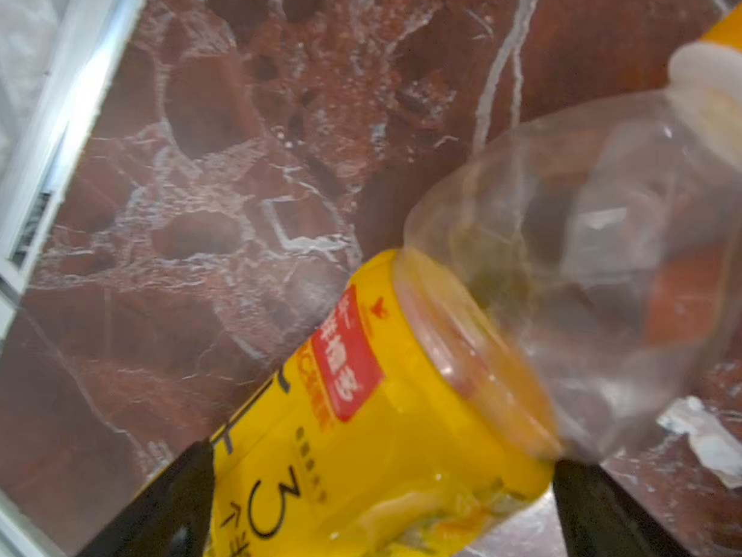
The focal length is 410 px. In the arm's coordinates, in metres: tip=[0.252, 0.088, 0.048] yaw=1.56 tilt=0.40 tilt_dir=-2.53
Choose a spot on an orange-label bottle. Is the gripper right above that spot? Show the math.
Orange-label bottle: at (367, 474)
Where the gripper would land: (379, 471)
Gap right in the picture ≈ 0.001 m
Gap up in the picture ≈ 0.011 m
Picture right, in the arm's axes = (cos(yaw), sin(yaw)) = (cos(1.56), sin(1.56)) = (0.011, 1.000)
Picture up, in the arm's axes = (-sin(yaw), cos(yaw)) = (-1.000, 0.011)
Move = gap right × picture right + gap up × picture up = 0.001 × (0.011, 1.000) + 0.011 × (-1.000, 0.011) = (-0.011, 0.001) m
Target = tip + move = (0.252, 0.088) + (-0.011, 0.001) = (0.241, 0.089) m
Distance to move = √((-0.011)² + 0.001²) = 0.011 m
Lined up (within 0.02 m)? 0.011 < 0.02, so yes
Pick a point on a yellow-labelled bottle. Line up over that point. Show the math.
Yellow-labelled bottle: at (386, 444)
Where the gripper would land: (379, 471)
Gap right in the picture ≈ 0.005 m
Gap up in the picture ≈ 0.017 m
Picture right, in the arm's axes = (cos(yaw), sin(yaw)) = (cos(1.56), sin(1.56)) = (0.011, 1.000)
Picture up, in the arm's axes = (-sin(yaw), cos(yaw)) = (-1.000, 0.011)
Move = gap right × picture right + gap up × picture up = 0.005 × (0.011, 1.000) + 0.017 × (-1.000, 0.011) = (-0.017, 0.005) m
Target = tip + move = (0.252, 0.088) + (-0.017, 0.005) = (0.235, 0.093) m
Distance to move = √((-0.017)² + 0.005²) = 0.018 m
Lined up before the move (within 0.02 m)? 0.018 < 0.02, so yes
